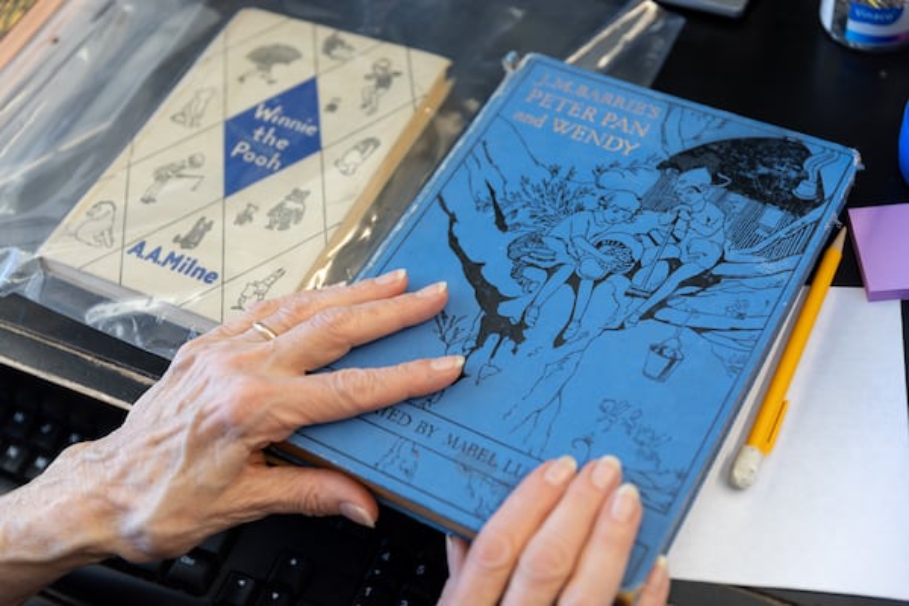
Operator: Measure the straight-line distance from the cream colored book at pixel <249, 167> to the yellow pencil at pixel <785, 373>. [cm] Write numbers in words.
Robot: thirty-one centimetres
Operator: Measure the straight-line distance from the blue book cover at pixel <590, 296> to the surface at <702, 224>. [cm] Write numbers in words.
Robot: seven centimetres
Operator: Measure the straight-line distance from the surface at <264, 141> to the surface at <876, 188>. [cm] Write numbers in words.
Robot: thirty-three centimetres
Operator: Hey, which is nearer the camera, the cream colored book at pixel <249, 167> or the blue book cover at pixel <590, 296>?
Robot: the blue book cover
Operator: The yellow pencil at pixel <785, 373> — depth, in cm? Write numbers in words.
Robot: sixty-seven centimetres
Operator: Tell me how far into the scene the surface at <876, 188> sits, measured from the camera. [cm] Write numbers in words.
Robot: seventy-five centimetres
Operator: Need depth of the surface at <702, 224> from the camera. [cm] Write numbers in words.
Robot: sixty-nine centimetres
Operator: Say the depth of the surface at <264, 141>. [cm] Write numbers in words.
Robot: eighty centimetres
